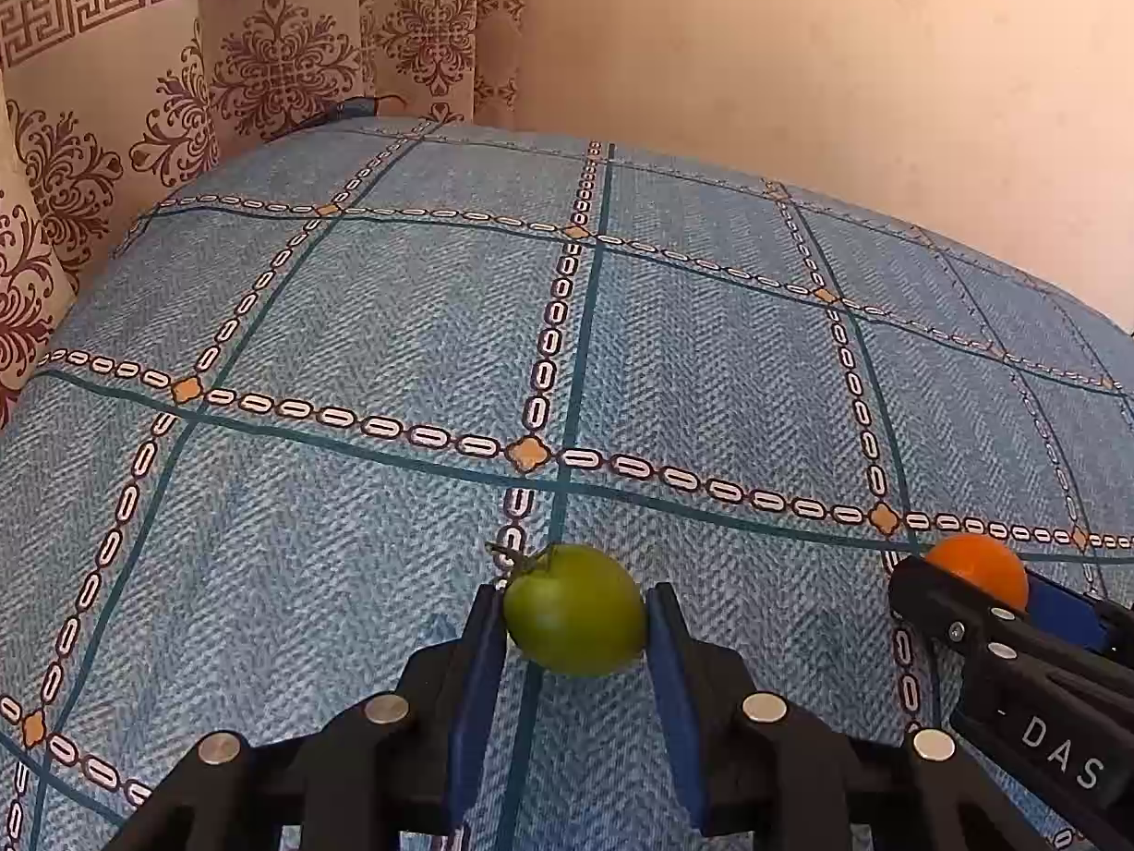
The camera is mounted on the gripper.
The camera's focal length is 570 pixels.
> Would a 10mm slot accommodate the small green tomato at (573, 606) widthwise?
no
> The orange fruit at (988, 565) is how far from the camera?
~138mm
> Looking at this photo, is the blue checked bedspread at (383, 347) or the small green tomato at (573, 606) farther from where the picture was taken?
the blue checked bedspread
